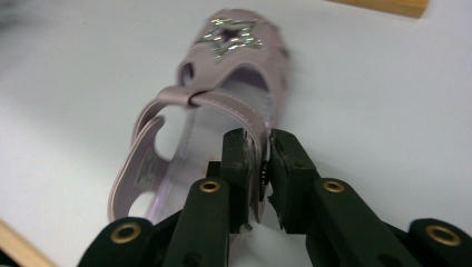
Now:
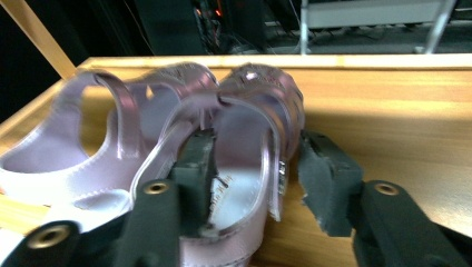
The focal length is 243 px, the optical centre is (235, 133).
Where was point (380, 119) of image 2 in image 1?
out of view
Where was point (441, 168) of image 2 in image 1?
out of view
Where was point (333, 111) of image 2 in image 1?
out of view
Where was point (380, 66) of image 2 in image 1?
out of view
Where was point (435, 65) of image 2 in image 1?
out of view
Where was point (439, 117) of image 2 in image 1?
out of view
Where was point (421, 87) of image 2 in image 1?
out of view
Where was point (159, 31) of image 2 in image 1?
out of view
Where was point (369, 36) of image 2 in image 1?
out of view
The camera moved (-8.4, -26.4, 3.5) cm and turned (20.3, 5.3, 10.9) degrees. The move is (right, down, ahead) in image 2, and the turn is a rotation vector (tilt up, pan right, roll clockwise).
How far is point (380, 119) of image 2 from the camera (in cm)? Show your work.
Match in image 1: out of view, so can't triangulate
Depth ≈ 17.7 cm
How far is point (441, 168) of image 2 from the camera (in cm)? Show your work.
Match in image 1: out of view, so can't triangulate
Depth ≈ 14.2 cm
